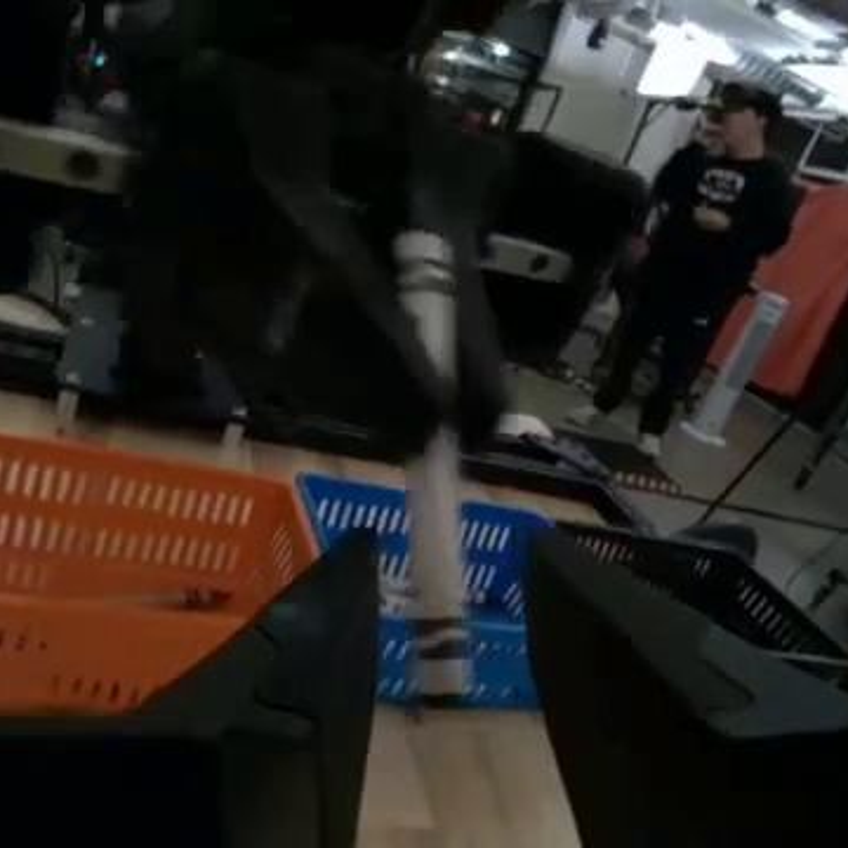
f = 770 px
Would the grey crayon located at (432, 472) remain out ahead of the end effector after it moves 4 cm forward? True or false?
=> false
